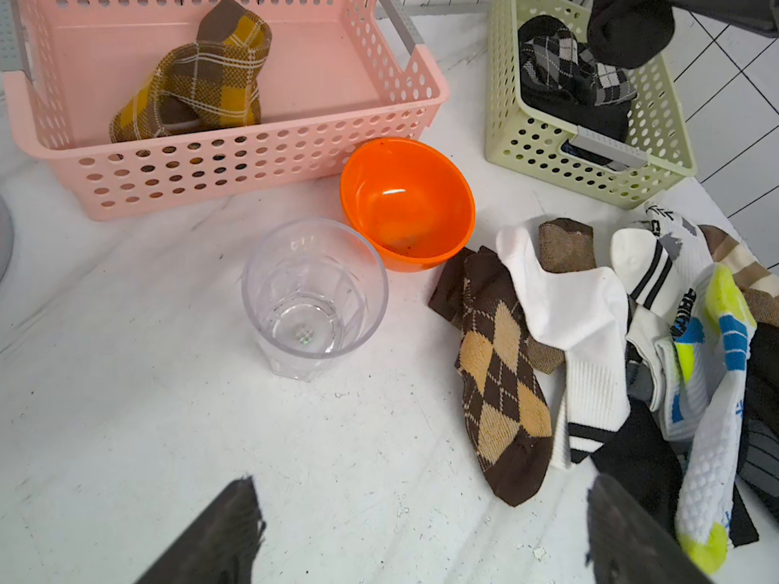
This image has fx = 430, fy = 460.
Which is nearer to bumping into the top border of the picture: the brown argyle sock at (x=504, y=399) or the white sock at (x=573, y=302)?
the white sock
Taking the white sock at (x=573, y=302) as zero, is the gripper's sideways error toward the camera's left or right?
left
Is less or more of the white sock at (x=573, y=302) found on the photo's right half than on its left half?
more
